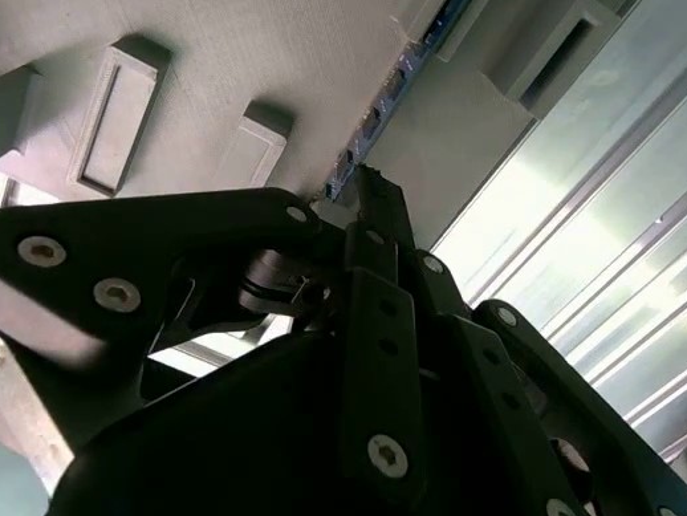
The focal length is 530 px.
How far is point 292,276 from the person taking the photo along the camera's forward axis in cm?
11.3

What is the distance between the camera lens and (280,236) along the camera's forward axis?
0.355 ft

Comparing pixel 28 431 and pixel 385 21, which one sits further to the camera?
pixel 385 21

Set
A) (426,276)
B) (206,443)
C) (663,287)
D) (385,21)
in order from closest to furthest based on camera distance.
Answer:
1. (206,443)
2. (426,276)
3. (385,21)
4. (663,287)

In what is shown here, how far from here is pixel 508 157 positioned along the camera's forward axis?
0.20 m

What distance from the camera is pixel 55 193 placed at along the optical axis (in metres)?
0.21

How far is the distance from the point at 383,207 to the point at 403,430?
8.3cm

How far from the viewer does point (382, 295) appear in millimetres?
101

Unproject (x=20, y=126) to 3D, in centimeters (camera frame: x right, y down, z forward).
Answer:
(-11.9, -4.8, 18.8)

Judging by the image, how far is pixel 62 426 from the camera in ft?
0.22

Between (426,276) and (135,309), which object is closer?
(135,309)

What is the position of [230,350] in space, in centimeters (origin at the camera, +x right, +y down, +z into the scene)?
(-5.7, 4.6, 26.3)

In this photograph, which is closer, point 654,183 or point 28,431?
point 28,431

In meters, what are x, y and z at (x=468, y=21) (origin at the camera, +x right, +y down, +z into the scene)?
(0.035, -0.066, 0.146)

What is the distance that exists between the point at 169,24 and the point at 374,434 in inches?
6.07

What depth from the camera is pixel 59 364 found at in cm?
7.2

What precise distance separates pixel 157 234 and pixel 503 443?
0.213ft

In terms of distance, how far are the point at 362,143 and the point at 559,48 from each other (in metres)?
0.07

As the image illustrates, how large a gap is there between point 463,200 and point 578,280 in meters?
0.07

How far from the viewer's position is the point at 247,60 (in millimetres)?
176

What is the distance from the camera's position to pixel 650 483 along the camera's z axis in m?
0.09

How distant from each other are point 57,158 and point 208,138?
0.199ft

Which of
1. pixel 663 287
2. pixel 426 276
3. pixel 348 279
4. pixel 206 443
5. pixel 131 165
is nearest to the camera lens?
pixel 206 443
